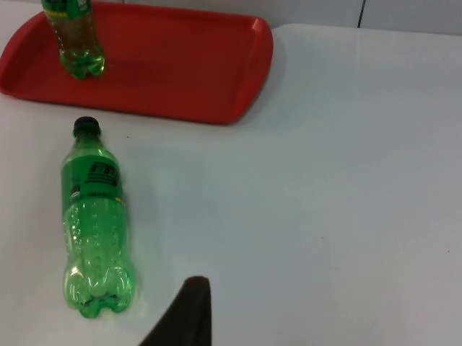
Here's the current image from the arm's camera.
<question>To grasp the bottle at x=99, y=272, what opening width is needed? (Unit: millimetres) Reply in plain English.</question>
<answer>59 mm or so.</answer>
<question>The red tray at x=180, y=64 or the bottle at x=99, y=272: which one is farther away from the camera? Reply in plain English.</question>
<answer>The more distant is the red tray.</answer>
